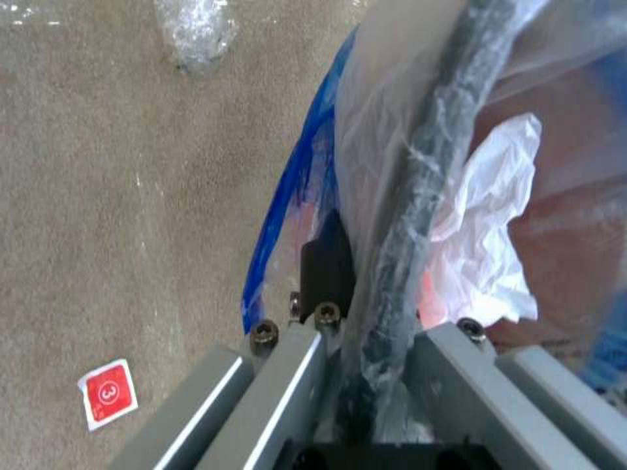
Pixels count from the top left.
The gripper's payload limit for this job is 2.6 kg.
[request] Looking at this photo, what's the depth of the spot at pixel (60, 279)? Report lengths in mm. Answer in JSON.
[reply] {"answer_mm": 344}
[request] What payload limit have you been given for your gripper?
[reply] My gripper's payload limit for this job is 2.6 kg.
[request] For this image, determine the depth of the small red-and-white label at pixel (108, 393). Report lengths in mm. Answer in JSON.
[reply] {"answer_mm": 361}
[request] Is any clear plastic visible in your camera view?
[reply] Yes, there is clear plastic in view.
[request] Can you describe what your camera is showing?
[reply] My grey gripper jaws are over a tan surface, near a plastic-wrapped dark bar, clear plastic with a blue edge, a crumpled white piece of material, and a small red-and-white label with a 3 on it.
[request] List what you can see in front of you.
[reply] Gripper jaws, plastic-wrapped dark bar, clear plastic, blue plastic edge, crumpled white material, red-and-white label, tan surface
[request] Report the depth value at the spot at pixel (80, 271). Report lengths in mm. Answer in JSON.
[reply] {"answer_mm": 350}
